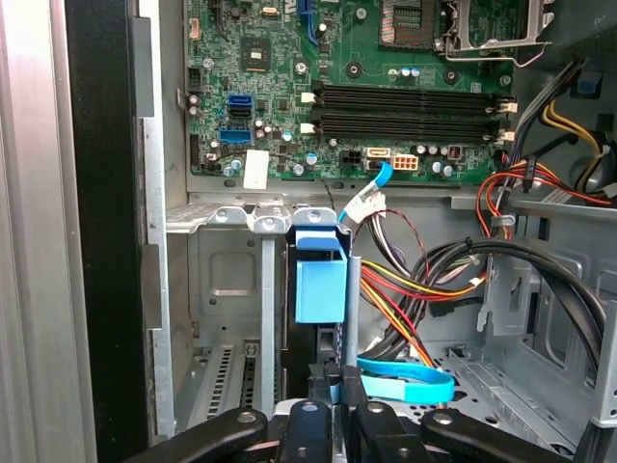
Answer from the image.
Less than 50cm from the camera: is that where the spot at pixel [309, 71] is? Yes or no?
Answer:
Yes.
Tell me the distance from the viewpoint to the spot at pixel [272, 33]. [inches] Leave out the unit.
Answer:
11
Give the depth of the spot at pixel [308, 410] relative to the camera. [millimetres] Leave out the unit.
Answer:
110
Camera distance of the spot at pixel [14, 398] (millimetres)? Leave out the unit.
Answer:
310
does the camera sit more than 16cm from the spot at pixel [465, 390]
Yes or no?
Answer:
Yes.
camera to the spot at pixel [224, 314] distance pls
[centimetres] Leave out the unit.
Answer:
31
